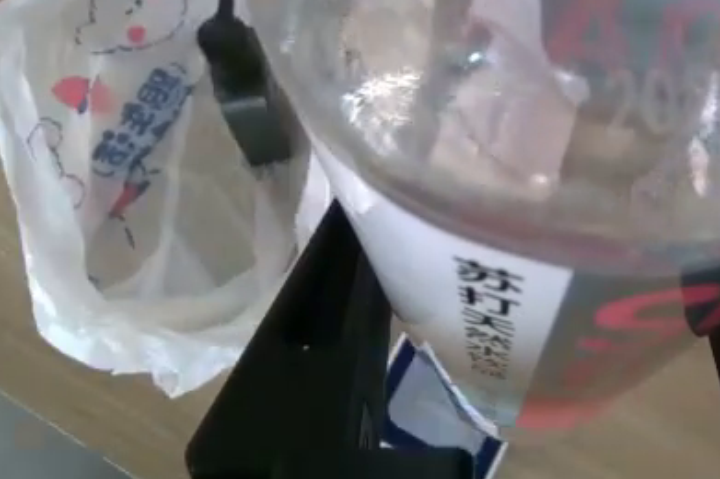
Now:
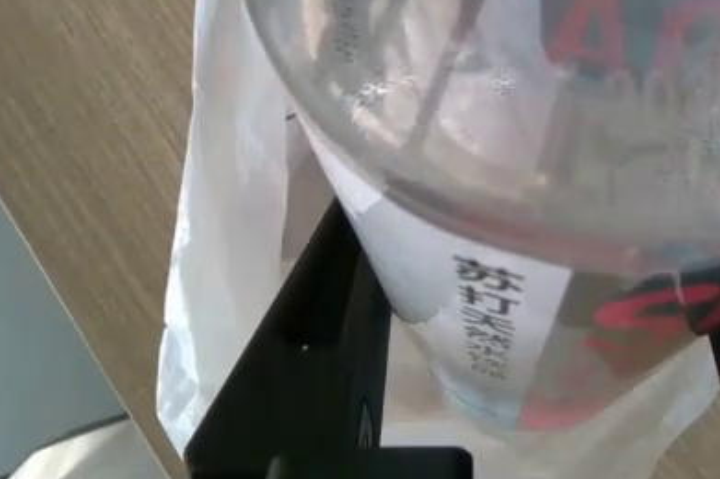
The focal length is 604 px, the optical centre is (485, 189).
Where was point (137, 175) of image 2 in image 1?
out of view
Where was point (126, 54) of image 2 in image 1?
out of view
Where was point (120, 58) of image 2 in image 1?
out of view
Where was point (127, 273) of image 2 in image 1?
out of view
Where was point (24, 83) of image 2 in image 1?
out of view
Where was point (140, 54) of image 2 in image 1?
out of view
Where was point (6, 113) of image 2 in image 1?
out of view
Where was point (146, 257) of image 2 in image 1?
out of view
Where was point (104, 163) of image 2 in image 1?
out of view
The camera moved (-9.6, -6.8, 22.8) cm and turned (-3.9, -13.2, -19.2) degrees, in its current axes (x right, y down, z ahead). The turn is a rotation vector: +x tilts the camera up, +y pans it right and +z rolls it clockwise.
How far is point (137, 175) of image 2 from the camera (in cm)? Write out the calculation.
In image 1: out of view, so can't triangulate
Depth ≈ 28.6 cm
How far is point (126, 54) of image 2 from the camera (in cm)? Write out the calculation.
In image 1: out of view, so can't triangulate
Depth ≈ 30.3 cm
